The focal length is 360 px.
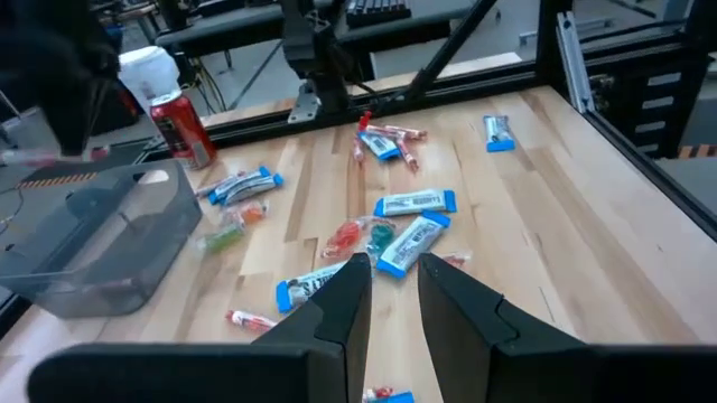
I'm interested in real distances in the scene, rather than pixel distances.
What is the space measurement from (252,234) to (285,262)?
0.257 feet

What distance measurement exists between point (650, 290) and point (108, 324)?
51.6cm

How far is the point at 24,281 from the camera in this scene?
35.2 centimetres

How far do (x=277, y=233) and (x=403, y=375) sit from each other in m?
0.236

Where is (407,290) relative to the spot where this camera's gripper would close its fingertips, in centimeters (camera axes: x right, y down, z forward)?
(3.2, 6.1, 22.8)

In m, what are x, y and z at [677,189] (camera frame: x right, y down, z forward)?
(0.314, -0.015, 0.357)

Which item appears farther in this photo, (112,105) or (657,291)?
(112,105)

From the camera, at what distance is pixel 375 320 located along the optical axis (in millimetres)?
319

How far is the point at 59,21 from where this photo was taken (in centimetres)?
28.6

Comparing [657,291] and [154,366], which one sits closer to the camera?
[154,366]

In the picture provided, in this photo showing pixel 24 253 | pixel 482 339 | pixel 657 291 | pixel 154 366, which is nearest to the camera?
pixel 154 366

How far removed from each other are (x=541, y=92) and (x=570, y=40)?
0.083m

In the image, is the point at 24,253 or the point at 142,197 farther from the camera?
the point at 142,197

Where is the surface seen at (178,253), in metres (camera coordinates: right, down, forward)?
(-0.229, 0.061, 0.453)

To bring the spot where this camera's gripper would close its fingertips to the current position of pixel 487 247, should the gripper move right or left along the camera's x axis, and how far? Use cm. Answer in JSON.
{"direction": "right", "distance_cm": 11.3}

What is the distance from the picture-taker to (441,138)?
536 millimetres

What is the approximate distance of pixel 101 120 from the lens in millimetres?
3471

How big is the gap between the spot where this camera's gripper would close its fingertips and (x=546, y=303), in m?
0.243

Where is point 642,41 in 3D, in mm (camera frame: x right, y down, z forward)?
(460, -267, 588)

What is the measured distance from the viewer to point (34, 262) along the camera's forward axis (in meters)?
0.404

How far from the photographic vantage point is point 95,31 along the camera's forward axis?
0.309 metres

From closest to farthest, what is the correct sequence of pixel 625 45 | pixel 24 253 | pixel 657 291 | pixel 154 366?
1. pixel 154 366
2. pixel 657 291
3. pixel 24 253
4. pixel 625 45

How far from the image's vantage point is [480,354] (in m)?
0.062

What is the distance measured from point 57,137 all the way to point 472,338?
1.285ft

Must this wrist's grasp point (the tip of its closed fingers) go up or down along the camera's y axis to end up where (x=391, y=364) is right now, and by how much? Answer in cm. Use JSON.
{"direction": "down", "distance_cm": 10.7}

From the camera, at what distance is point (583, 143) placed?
453mm

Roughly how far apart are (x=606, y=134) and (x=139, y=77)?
379.2 centimetres
